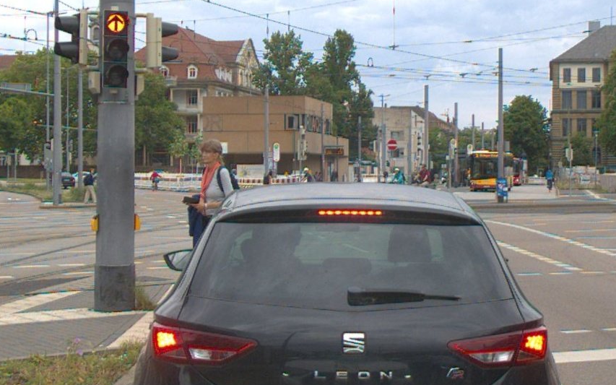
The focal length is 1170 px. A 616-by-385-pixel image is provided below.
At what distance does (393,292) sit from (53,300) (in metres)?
10.7

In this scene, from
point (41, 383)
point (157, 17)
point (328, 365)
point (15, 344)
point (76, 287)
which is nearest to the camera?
point (328, 365)

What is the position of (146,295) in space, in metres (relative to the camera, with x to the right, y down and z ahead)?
(-1.79, 1.08, 13.08)

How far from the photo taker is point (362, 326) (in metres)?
4.21

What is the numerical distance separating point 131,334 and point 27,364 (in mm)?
2273

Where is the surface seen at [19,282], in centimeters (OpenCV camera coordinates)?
(-429, 127, 1755)

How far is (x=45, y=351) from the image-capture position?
9.99 metres

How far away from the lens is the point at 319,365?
13.6ft

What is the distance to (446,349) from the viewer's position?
4.14 m

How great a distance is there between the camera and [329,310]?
4.19 metres

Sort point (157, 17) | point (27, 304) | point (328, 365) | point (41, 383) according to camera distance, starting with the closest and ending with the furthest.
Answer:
1. point (328, 365)
2. point (41, 383)
3. point (157, 17)
4. point (27, 304)

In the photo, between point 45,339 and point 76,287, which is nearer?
point 45,339

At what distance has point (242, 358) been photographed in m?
4.22

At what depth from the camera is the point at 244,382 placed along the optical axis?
4.17 m

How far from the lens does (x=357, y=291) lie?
4.23 metres

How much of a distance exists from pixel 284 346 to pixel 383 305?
38 centimetres

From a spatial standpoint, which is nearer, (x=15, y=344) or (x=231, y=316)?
(x=231, y=316)

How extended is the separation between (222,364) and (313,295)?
0.40m

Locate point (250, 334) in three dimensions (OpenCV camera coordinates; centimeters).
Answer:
(-20, 48, 422)

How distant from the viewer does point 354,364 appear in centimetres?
416

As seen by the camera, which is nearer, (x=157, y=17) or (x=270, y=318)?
(x=270, y=318)

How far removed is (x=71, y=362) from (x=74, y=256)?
14.7m

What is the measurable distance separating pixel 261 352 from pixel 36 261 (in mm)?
18032
